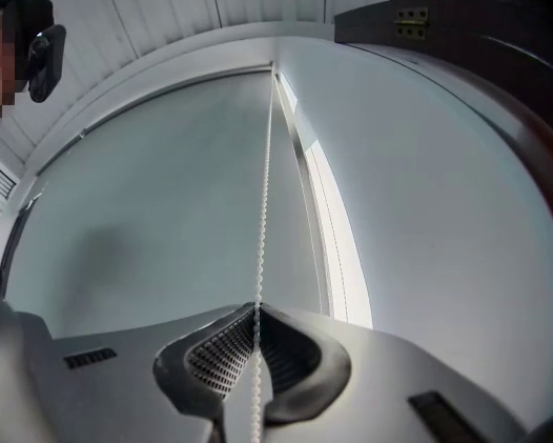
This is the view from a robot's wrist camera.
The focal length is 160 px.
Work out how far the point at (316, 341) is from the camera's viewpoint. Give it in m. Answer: 0.061 meters
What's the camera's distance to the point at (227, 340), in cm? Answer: 7.2 centimeters
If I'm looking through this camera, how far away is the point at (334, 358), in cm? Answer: 5.0 centimeters
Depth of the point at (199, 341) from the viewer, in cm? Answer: 5.6 centimeters
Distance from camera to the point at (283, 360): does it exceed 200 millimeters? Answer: no
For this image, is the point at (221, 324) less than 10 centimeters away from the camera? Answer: yes
